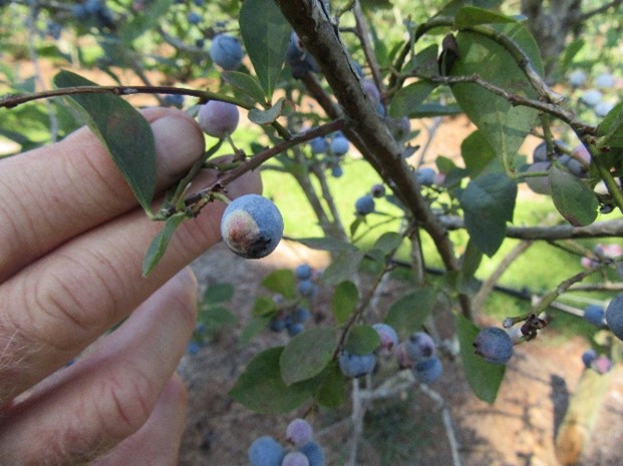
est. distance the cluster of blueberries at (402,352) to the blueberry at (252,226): 13.9 centimetres
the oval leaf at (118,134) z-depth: 18.0 centimetres
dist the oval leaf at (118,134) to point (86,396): 8.9 centimetres
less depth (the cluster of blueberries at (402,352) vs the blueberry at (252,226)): The blueberry
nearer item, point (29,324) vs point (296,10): Point (296,10)
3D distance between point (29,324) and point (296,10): 11.1 centimetres
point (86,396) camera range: 22.7 centimetres
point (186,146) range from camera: 20.0 centimetres
